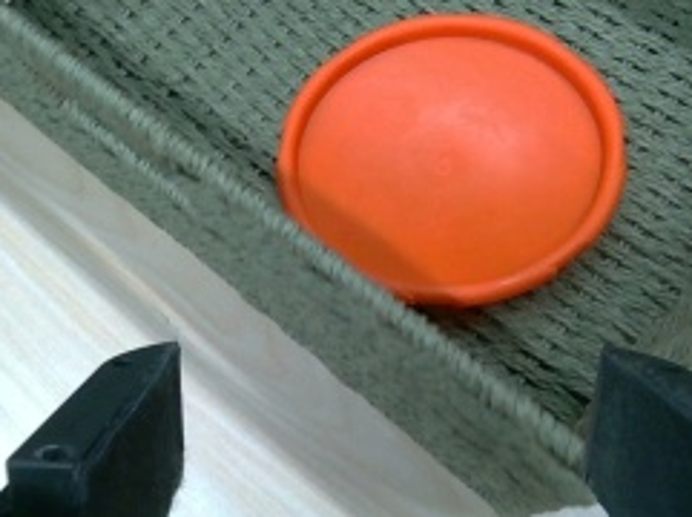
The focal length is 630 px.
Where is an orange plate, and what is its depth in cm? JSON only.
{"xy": [452, 153], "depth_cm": 27.6}
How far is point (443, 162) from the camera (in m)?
0.28
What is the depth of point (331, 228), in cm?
27.3
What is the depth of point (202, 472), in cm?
26.9
